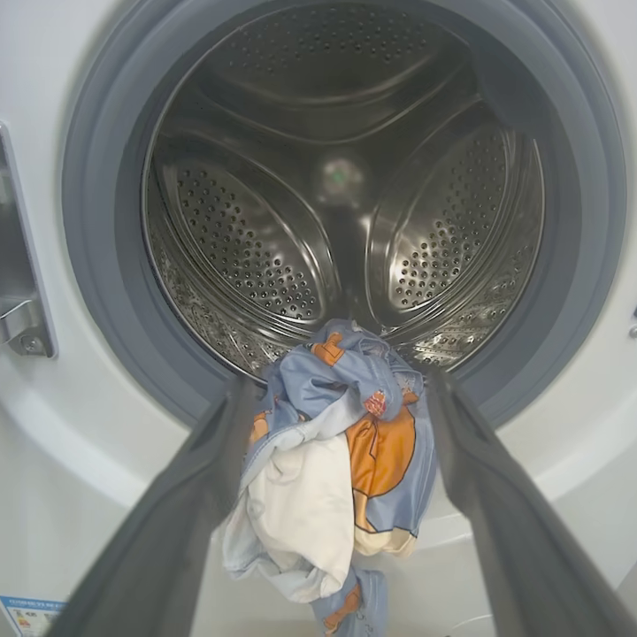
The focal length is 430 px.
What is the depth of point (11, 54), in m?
0.193
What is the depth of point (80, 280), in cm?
24.8
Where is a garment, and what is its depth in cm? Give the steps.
Location: (342, 386)
Edge pixels: (300, 601), (376, 337)
Apparent size = √((376 − 300)² + (601 − 337)²) = 275 px
Actual size ≈ 18.9 cm
Depth = focal length × actual size ÷ apparent size = 430 × 18.9 ÷ 275 = 29.6 cm
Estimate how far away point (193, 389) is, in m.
0.297
